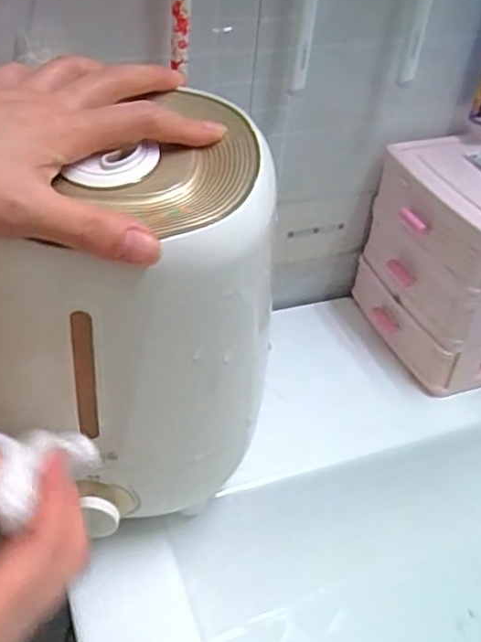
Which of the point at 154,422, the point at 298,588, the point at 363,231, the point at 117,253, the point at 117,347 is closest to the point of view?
the point at 117,253

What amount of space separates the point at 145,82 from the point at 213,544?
0.297 metres

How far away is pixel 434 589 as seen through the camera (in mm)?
497

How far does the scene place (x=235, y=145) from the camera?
32.6cm

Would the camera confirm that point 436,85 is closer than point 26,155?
No

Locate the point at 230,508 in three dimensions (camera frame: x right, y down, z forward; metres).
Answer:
(-0.007, 0.124, 0.464)

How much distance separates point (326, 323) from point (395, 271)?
9.5 centimetres

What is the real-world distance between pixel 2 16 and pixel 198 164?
0.160 m

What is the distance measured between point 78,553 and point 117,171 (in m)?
0.171

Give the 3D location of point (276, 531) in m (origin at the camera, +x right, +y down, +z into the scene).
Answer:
(0.024, 0.142, 0.475)

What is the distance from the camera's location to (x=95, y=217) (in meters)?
0.262

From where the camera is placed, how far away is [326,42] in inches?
17.98

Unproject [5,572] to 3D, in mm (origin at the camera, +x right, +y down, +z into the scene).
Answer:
(-95, 101, 279)

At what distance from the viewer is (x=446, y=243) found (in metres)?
0.473

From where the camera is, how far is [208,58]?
1.422 feet

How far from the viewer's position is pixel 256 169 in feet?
1.001

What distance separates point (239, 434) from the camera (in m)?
0.375

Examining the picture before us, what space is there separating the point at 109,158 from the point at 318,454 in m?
0.278

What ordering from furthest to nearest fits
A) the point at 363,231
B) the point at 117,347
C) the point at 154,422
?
the point at 363,231 → the point at 154,422 → the point at 117,347

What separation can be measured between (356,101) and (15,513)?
1.185 feet

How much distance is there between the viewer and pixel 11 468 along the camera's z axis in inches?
12.04

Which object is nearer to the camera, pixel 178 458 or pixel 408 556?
pixel 178 458

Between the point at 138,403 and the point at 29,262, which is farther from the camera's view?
the point at 138,403
